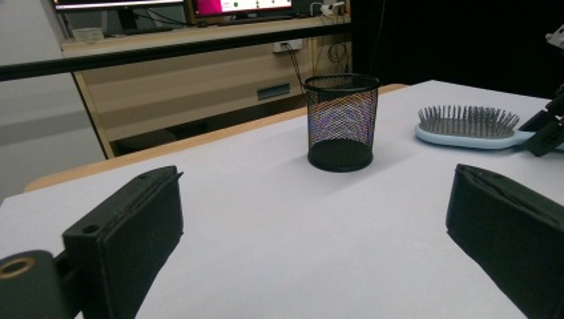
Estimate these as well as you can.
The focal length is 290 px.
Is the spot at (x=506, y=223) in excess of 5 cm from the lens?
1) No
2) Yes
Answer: 2
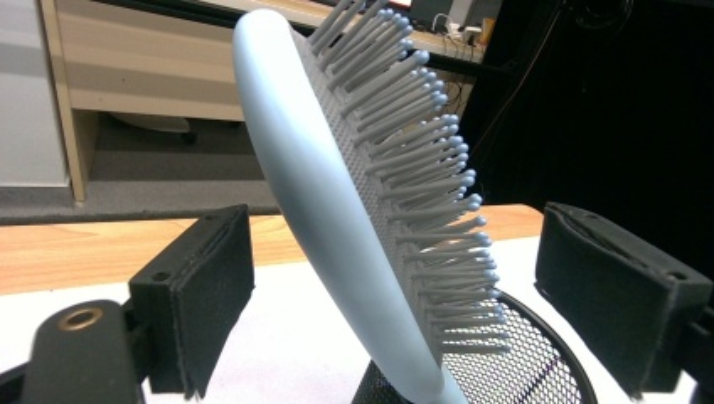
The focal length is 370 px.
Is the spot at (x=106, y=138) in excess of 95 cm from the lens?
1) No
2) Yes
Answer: 2
